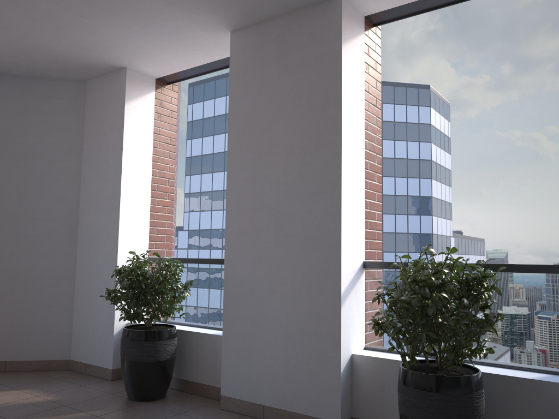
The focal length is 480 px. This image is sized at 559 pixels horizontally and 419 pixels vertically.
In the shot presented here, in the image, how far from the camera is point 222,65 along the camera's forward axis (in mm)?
4516

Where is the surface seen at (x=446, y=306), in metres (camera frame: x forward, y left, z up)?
(2.37, -0.82, -0.48)

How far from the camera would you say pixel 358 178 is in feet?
11.0

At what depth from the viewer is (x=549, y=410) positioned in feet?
8.21

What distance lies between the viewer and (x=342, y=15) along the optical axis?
3273 millimetres

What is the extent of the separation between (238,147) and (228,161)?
14 cm

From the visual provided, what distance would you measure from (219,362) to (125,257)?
1403 mm

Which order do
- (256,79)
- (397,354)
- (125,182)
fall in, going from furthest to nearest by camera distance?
1. (125,182)
2. (256,79)
3. (397,354)

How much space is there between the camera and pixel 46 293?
4.73m

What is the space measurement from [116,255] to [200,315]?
38.5 inches

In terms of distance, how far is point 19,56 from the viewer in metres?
4.39

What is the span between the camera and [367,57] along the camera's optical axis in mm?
3582

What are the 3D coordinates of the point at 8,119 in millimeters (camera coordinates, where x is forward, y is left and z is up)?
(4818, 2697, 899)

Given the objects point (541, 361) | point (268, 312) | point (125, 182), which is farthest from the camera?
point (125, 182)

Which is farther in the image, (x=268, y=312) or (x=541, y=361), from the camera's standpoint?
(x=268, y=312)

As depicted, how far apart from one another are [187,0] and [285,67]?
2.70ft

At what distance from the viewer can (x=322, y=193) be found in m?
3.24

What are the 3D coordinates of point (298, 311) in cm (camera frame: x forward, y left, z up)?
(326, -13, -69)

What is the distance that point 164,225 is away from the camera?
490cm

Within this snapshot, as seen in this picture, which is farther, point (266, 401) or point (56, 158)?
point (56, 158)

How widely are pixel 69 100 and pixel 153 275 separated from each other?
2.30 metres

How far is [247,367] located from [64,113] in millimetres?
3213

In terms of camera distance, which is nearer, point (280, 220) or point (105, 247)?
point (280, 220)
